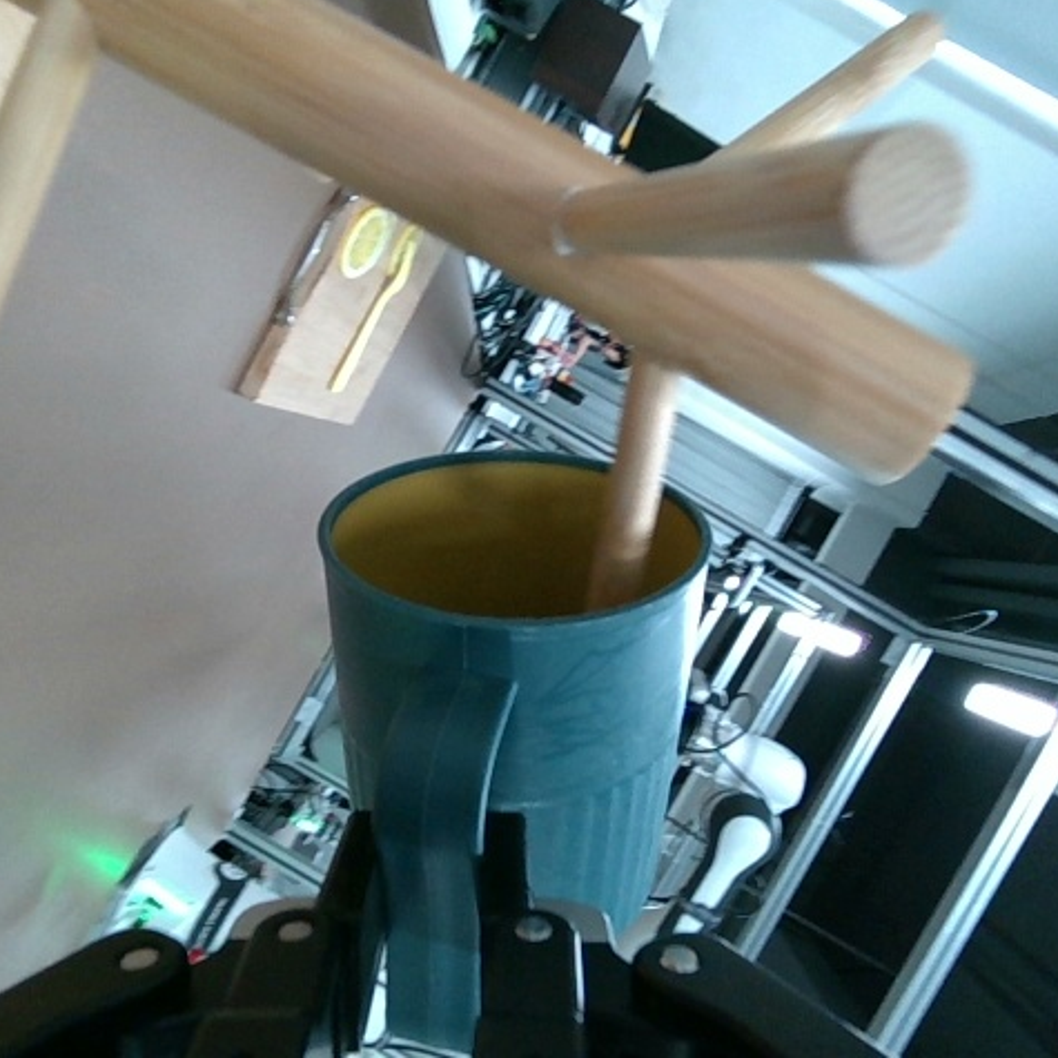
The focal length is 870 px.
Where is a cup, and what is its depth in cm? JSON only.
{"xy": [488, 696], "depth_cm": 14.0}
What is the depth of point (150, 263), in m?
0.462
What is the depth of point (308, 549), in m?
1.217
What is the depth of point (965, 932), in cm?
129.9
